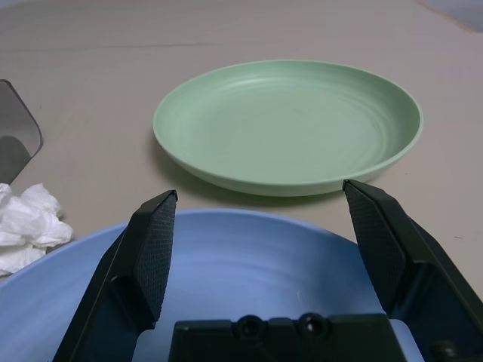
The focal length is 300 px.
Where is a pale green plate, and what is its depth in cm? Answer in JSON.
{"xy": [286, 124], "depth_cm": 24.4}
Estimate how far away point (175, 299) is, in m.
0.139
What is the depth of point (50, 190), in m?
0.200
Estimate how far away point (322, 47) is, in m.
0.403
